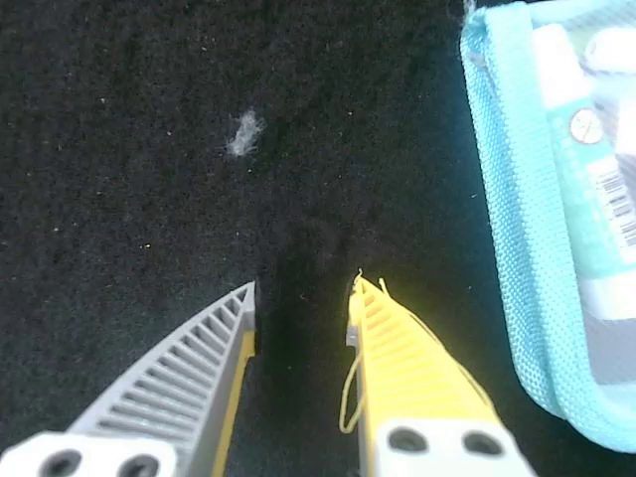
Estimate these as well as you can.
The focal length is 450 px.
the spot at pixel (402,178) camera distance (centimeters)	14.5
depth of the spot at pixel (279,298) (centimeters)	14.2
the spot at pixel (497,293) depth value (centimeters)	14.2
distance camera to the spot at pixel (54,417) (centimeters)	13.9
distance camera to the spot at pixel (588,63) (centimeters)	13.7
